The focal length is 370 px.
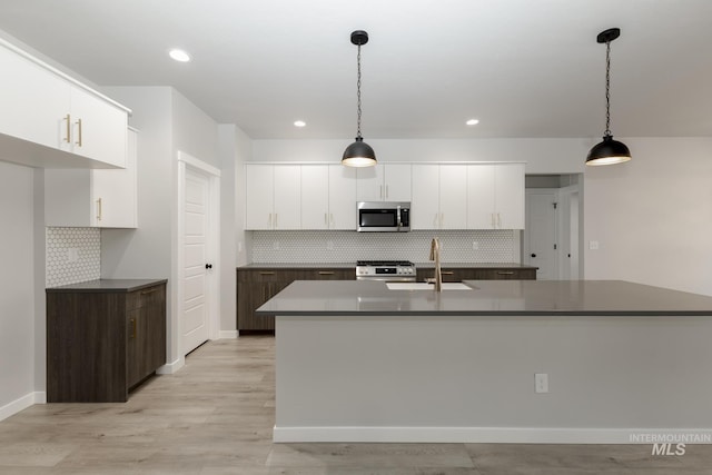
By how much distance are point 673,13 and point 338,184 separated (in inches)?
138

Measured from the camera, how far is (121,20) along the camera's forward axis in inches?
94.0

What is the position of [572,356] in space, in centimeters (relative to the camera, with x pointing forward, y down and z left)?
(220, 71, -129)

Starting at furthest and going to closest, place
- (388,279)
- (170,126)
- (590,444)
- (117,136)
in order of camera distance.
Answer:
(388,279)
(170,126)
(117,136)
(590,444)

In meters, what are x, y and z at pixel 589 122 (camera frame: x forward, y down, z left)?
(4.51, -1.40, -2.85)

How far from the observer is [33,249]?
2.78 m

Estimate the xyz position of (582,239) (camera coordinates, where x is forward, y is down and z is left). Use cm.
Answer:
(520, 3, -320)

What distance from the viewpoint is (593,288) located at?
272cm

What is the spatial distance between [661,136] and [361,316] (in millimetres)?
5433

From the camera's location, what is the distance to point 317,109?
402 cm

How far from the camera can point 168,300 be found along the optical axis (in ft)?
11.2

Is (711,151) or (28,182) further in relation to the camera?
(711,151)

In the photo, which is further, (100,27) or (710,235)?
(710,235)

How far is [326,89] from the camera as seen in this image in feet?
11.4

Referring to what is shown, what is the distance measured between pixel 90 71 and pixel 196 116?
1.00 metres

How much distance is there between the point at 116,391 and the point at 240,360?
3.83 ft

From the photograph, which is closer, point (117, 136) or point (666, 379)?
point (666, 379)

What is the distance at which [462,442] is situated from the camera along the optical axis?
7.27 feet

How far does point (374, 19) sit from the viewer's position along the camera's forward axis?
93.0 inches

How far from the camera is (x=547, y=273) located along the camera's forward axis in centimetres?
660

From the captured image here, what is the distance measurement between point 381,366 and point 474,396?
59cm

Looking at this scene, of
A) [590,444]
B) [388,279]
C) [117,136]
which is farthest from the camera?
[388,279]

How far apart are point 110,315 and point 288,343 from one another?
153 centimetres
